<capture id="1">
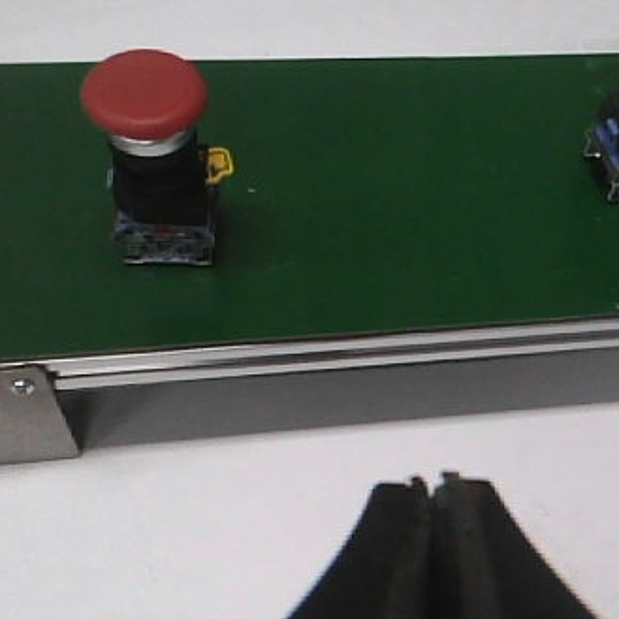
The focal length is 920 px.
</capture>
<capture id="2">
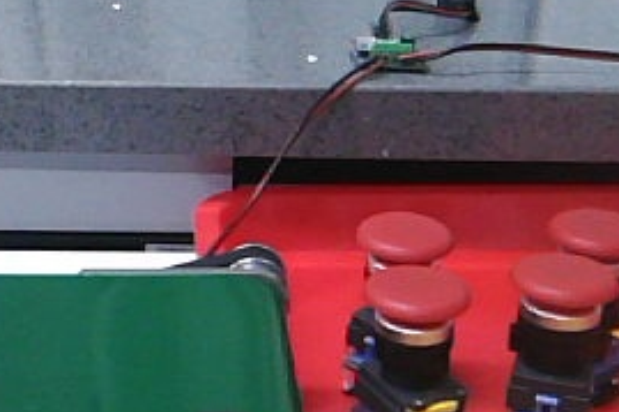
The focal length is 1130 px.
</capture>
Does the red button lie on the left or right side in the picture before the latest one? left
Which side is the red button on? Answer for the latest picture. right
